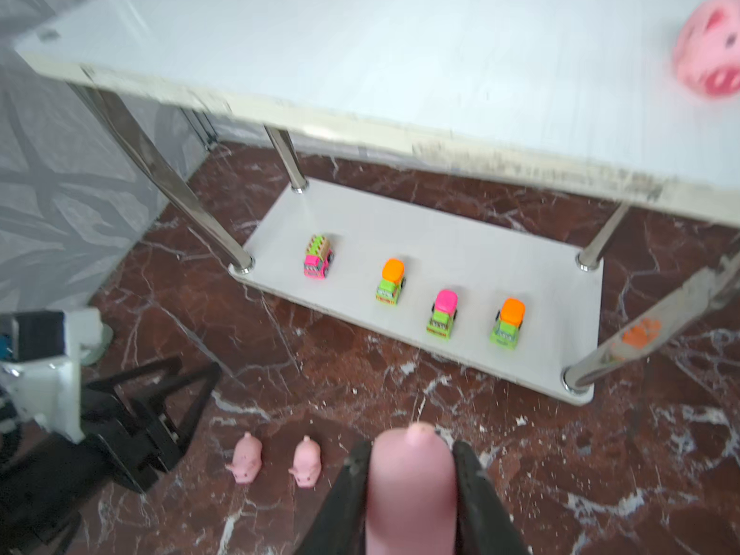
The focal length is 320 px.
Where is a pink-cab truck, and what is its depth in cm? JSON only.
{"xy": [320, 255], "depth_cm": 43.4}
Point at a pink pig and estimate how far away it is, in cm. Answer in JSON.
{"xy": [727, 36], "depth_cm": 13.8}
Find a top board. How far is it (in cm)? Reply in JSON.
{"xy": [515, 84], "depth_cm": 16.8}
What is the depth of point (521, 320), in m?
0.369
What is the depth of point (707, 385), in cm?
41.4
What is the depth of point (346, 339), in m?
0.474
